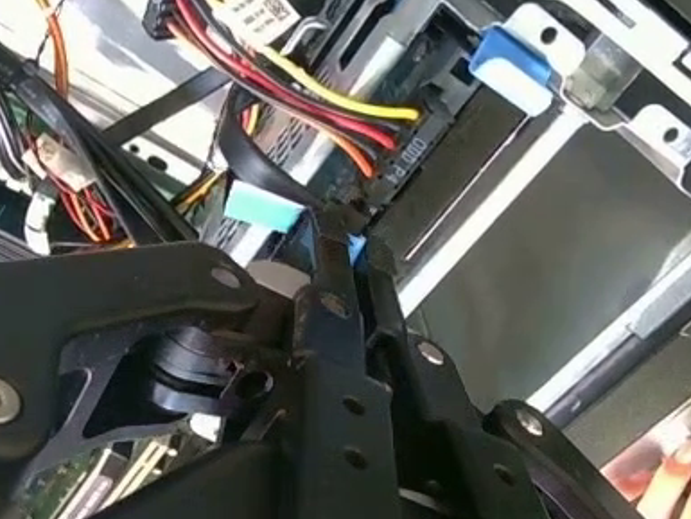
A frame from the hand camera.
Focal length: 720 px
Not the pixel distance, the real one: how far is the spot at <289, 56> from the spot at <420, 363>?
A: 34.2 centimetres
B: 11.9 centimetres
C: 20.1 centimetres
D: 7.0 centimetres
B
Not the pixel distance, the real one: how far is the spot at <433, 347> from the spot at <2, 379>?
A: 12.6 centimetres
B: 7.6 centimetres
B
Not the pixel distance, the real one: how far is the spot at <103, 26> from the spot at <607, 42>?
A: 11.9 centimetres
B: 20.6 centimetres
B
